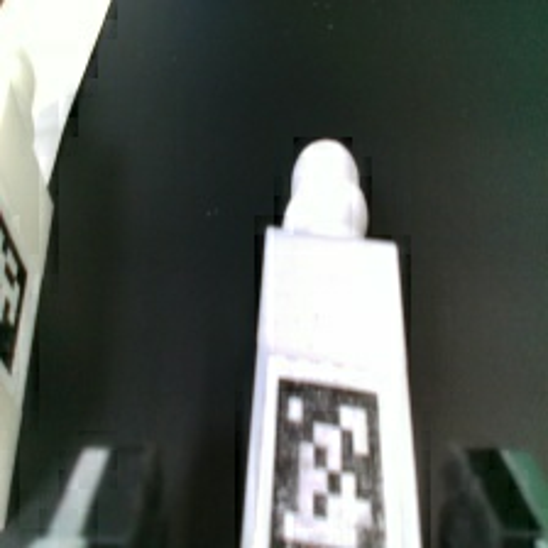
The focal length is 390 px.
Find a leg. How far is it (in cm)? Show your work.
Pixel: (331, 368)
Edge pixels: (258, 346), (404, 346)
Span in pixels = 404 - 258 = 146 px
Real span ≈ 2.9 cm
Distance = focal length × real span / span in pixels = 390 × 2.9 / 146 = 7.7 cm
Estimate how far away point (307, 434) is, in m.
0.070
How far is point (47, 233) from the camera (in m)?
0.127
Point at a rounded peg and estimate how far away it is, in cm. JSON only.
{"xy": [331, 177], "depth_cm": 10.1}
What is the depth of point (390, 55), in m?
0.171
